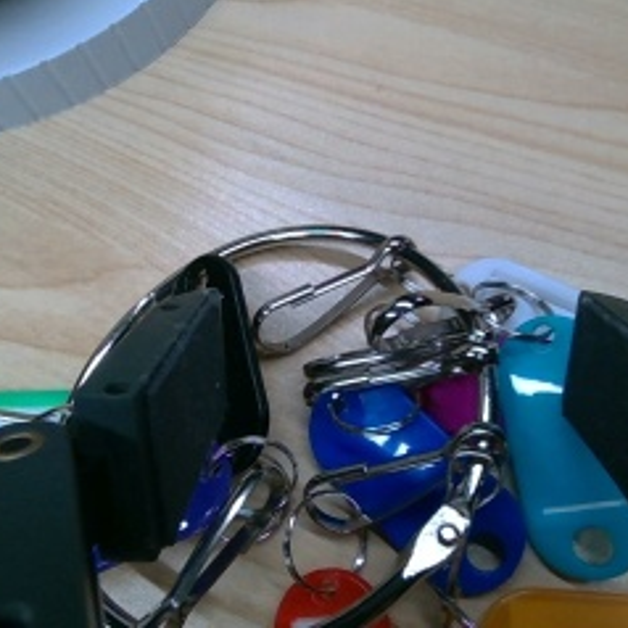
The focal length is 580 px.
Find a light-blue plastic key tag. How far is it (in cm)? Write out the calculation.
Position in the image: (589, 534)
Edges: (517, 338), (604, 576)
Size in the image = sqrt((604 - 517)^2 + (576 - 338)^2) = 253 px
Real size ≈ 4.5 cm
Distance = focal length * real size / size in the image = 580 * 4.5 / 253 = 10.3 cm
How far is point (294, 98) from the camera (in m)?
0.15
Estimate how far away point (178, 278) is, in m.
0.13
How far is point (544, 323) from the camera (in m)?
0.11
